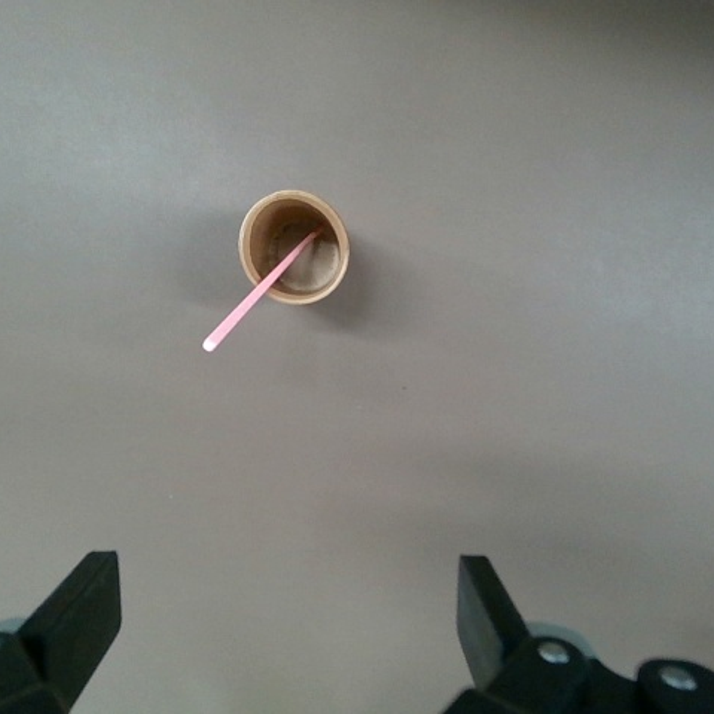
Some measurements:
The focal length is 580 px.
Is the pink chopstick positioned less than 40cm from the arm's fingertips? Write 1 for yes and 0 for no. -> 1
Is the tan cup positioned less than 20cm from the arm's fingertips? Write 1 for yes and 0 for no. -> 0
